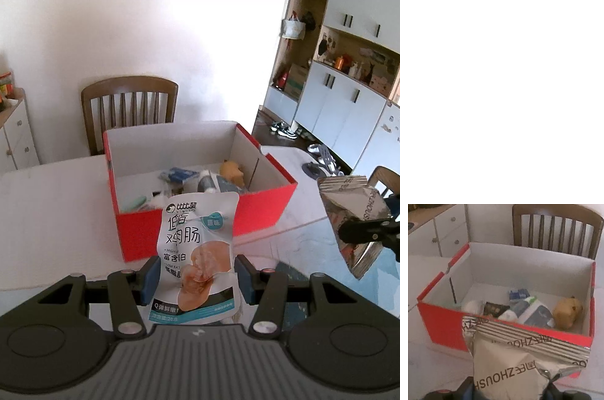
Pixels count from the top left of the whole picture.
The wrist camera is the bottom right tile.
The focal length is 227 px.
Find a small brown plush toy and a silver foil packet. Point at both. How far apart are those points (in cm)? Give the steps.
Small brown plush toy: pixel (567, 310), depth ≈ 40.9 cm
Silver foil packet: pixel (514, 367), depth ≈ 12.8 cm
Offset in the image plane ≈ 12.1 cm
Depth offset = 40.9 - 12.8 = 28.1 cm
Total distance = √(offset in the image plane² + depth offset²) = √(12.1² + 28.1²) = 30.6 cm
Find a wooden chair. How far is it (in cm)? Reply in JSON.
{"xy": [555, 208], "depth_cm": 96.8}
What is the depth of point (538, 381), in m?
0.122
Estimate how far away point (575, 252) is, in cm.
109.6
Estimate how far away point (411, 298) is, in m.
0.520
